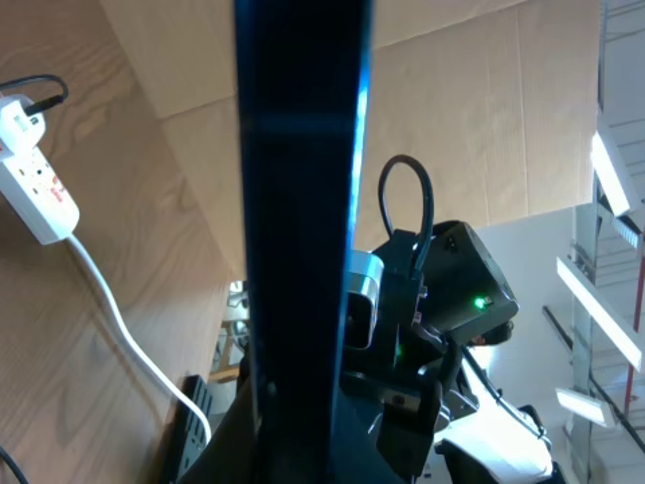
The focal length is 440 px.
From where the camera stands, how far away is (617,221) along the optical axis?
3.46 metres

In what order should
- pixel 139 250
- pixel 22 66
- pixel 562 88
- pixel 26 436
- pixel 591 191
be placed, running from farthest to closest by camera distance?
pixel 591 191 > pixel 562 88 > pixel 139 250 > pixel 22 66 > pixel 26 436

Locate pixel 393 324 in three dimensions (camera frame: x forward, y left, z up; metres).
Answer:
(0.255, -0.040, -0.048)

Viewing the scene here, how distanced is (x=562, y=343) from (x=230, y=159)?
460.3 centimetres

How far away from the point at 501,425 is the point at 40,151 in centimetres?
56.5

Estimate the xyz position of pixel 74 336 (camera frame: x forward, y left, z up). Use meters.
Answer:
(0.475, 0.281, -0.107)

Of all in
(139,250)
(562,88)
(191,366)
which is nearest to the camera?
(139,250)

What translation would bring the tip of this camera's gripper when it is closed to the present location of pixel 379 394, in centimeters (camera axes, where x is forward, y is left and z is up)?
(12.3, -3.5, -4.2)

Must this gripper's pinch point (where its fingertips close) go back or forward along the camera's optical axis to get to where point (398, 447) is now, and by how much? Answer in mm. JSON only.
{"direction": "forward", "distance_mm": 131}

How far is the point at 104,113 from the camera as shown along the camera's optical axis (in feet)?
2.13

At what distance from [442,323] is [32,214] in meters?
0.42

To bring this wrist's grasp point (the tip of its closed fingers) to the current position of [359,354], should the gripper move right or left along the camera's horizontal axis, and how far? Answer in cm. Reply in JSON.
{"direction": "right", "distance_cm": 2.6}

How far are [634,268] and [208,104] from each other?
13.183 feet

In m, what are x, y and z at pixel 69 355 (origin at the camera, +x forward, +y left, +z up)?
(0.459, 0.278, -0.125)

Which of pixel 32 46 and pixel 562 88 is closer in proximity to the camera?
pixel 32 46

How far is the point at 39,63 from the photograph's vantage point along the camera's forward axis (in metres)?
0.53

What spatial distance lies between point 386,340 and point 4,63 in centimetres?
52.1

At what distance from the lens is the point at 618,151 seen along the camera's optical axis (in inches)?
122.91

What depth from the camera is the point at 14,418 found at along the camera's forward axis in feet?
1.23

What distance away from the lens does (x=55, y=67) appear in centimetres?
55.9

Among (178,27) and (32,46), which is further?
(178,27)

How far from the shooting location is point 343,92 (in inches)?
1.72

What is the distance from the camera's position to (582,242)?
3824mm

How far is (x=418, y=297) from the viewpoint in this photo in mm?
263

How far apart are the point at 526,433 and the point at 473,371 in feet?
0.34

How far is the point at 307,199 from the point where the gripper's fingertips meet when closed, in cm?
6.1

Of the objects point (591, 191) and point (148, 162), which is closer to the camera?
point (148, 162)
